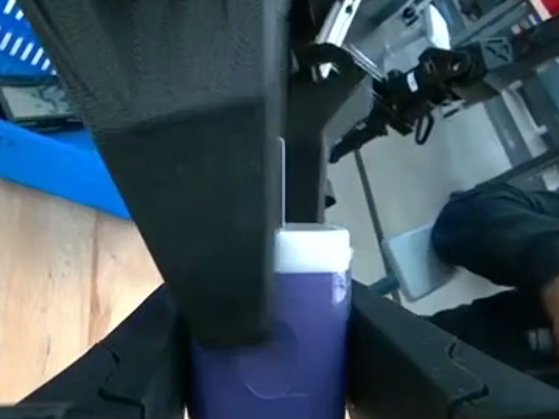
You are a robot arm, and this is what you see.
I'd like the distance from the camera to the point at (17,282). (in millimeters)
Close to 244 mm.

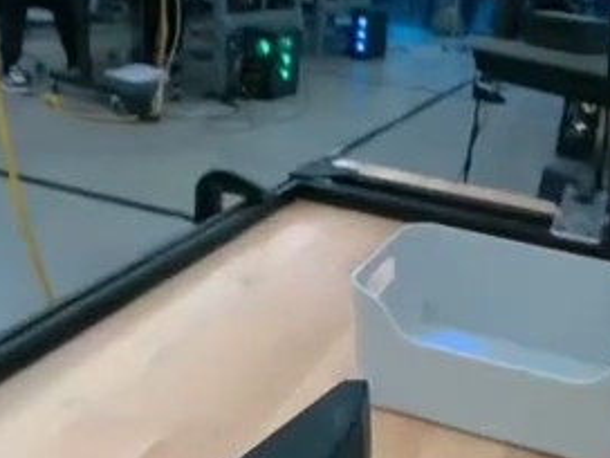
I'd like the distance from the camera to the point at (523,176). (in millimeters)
Close to 3336 mm.

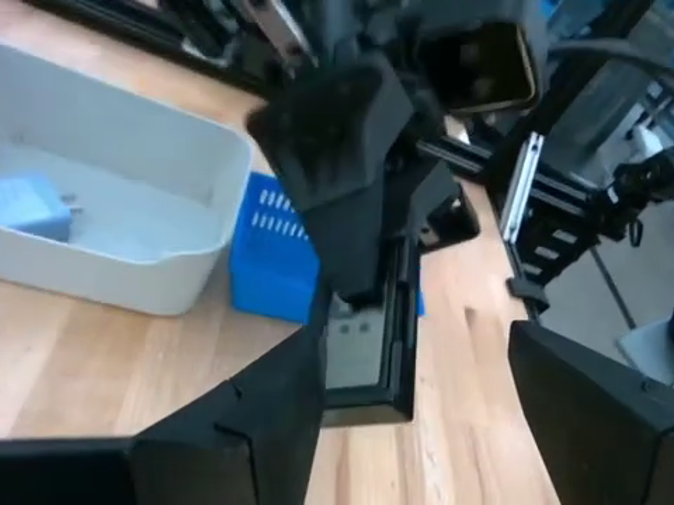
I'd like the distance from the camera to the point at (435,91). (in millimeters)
Close to 202 mm.

